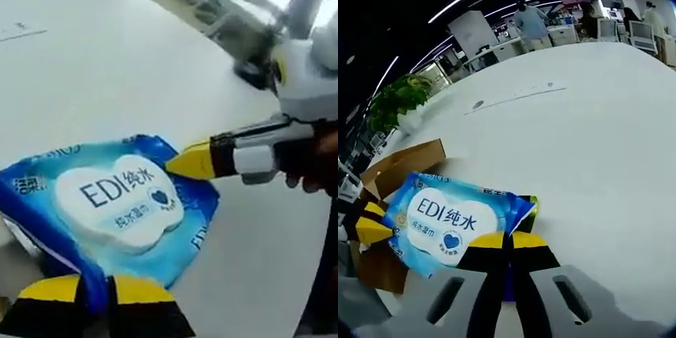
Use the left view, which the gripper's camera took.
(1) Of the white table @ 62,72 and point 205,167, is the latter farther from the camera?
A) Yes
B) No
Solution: B
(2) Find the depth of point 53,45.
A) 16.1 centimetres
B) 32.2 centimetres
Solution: B
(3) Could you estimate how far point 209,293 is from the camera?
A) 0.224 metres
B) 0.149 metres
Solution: A
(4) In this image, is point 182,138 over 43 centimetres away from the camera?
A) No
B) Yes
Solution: A
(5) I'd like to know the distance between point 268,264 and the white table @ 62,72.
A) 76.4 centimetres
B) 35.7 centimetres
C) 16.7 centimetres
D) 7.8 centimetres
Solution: B
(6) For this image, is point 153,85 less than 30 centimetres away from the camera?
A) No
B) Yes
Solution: A
